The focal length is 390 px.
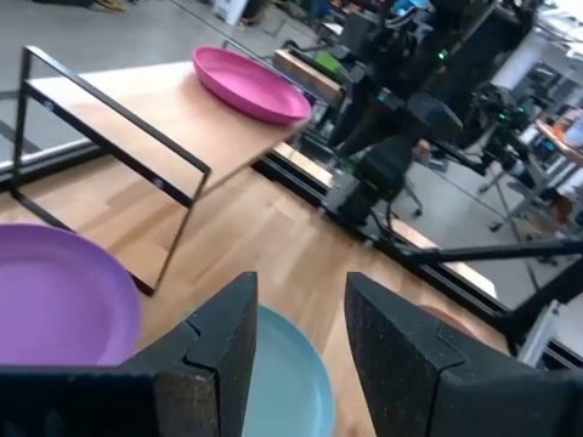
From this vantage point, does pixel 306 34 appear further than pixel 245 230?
Yes

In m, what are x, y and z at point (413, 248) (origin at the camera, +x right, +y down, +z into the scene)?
(0.234, 0.057, 0.770)

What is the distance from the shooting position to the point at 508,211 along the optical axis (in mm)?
3972

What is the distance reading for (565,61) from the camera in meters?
3.954

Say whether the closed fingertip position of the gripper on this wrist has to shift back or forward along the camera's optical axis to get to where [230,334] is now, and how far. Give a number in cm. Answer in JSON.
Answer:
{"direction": "back", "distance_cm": 4.1}

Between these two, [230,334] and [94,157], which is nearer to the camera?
[230,334]

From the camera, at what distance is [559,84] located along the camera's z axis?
3.994m

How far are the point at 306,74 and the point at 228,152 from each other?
138.9 centimetres

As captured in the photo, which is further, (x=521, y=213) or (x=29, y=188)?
(x=521, y=213)

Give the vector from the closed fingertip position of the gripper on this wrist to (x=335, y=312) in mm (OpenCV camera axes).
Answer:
(58, 113, 451)

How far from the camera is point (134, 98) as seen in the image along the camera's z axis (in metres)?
0.428

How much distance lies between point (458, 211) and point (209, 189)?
3.383 metres

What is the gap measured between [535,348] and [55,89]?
2.625 feet

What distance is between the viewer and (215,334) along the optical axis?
6.9 centimetres

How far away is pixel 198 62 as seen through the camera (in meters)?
0.563

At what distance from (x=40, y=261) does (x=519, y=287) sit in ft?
10.190

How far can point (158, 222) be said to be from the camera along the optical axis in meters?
0.517

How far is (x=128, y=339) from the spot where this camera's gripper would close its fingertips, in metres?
0.304

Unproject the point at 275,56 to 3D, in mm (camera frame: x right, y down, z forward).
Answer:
(-74, -720, 1747)

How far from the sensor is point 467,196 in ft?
12.758

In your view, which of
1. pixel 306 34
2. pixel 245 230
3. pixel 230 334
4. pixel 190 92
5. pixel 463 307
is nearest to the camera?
pixel 230 334

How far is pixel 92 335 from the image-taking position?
14.00 inches

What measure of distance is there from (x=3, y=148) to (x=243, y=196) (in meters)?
1.504

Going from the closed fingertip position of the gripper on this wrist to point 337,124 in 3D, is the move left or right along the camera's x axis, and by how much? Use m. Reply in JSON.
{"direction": "right", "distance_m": 0.047}

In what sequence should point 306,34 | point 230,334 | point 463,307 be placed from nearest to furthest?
point 230,334 → point 463,307 → point 306,34

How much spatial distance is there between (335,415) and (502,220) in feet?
12.696

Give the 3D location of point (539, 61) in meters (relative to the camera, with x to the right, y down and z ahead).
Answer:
(2.472, -1.569, 4.033)
